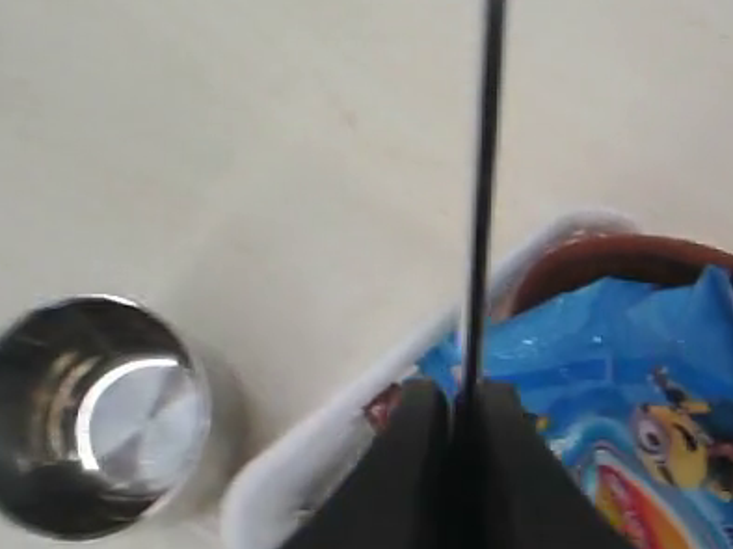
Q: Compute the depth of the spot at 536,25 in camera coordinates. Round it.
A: About 37 cm.
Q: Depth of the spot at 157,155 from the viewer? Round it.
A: About 36 cm.
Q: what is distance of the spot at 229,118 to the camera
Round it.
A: About 36 cm.
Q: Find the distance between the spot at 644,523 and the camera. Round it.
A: About 24 cm.
